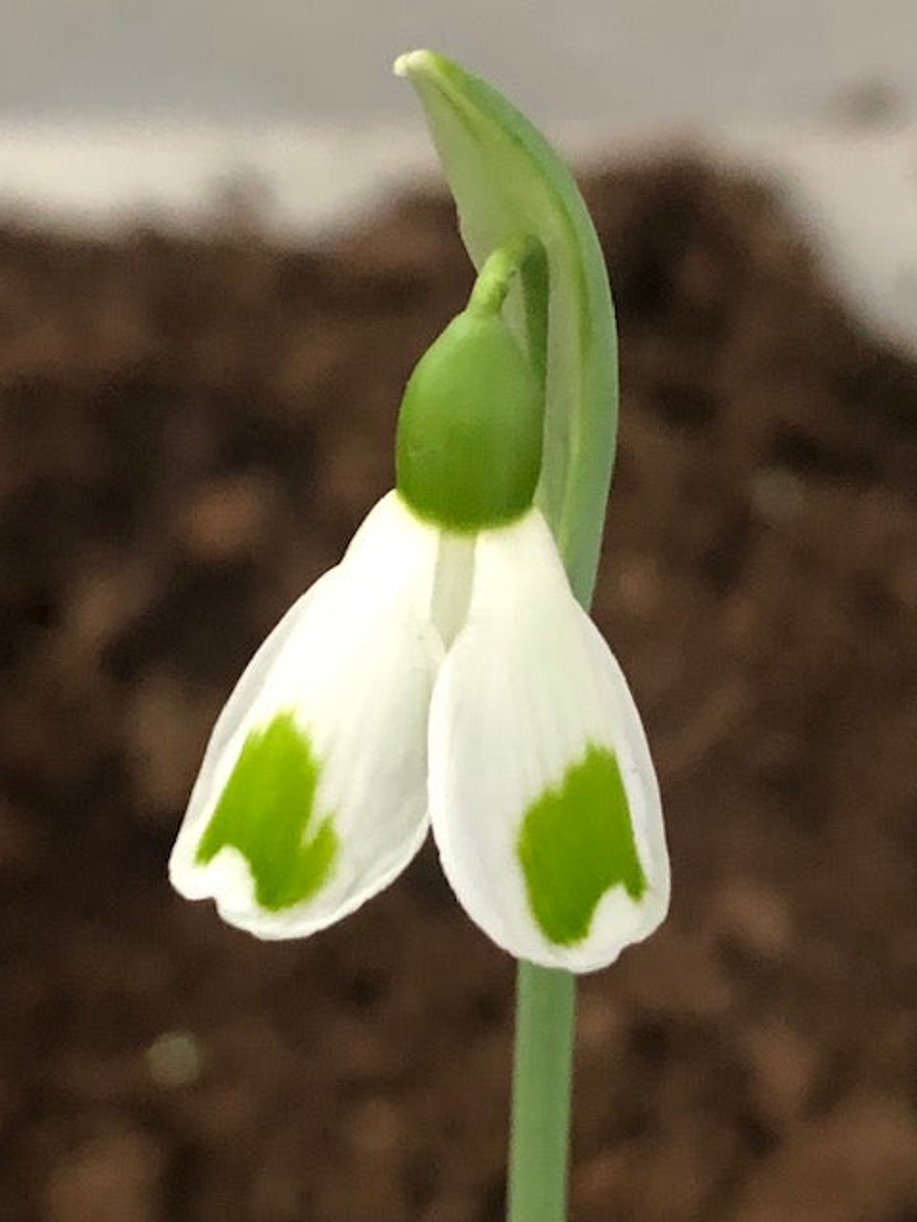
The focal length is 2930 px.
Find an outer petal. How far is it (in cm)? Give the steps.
Pixel: (541, 766)
Endpoints: (503, 529), (579, 969)
Span in the image = √((579 - 503)² + (969 - 529)²) = 447 px
True span ≈ 2.1 cm
Distance = focal length × true span / span in the image = 2930 × 2.1 / 447 = 13.8 cm
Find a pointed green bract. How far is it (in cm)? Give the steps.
Pixel: (568, 270)
Endpoints: (457, 63), (587, 602)
Span in the image = √((587 - 457)² + (602 - 63)²) = 554 px
True span ≈ 2.9 cm
Distance = focal length × true span / span in the image = 2930 × 2.9 / 554 = 15.3 cm
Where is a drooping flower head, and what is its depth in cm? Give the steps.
Pixel: (440, 705)
Endpoints: (463, 905), (486, 281)
Span in the image = √((486 - 463)² + (905 - 281)²) = 624 px
True span ≈ 3.0 cm
Distance = focal length × true span / span in the image = 2930 × 3.0 / 624 = 14.1 cm
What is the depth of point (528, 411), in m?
0.140
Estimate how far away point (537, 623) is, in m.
0.139
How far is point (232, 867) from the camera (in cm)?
14.0
